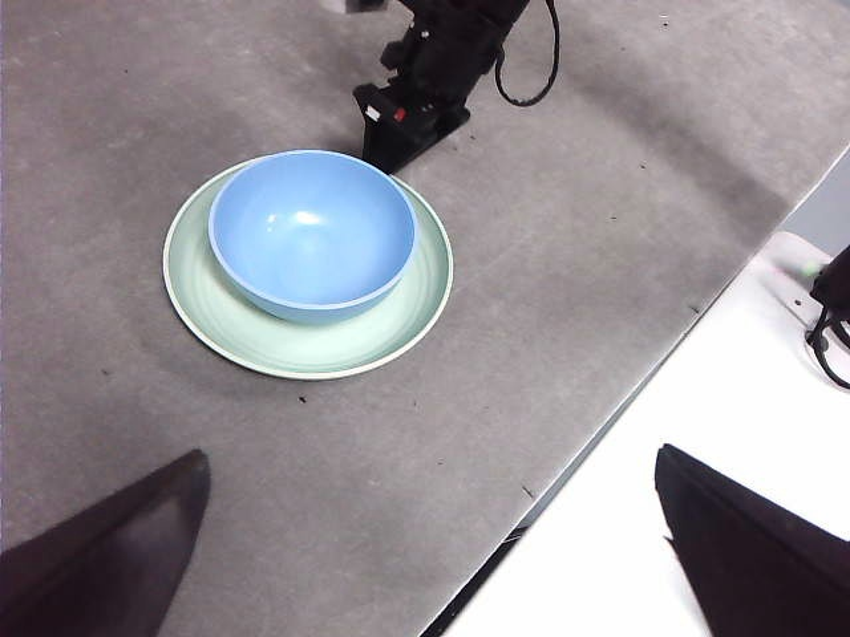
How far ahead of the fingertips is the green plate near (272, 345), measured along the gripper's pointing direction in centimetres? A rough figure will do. about 27 cm
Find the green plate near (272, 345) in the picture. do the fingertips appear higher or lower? lower
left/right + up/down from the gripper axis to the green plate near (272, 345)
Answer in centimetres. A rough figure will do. left by 11 cm, down by 9 cm
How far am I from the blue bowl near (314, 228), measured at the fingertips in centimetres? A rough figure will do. about 36 cm
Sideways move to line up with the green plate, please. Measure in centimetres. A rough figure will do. left by 11 cm
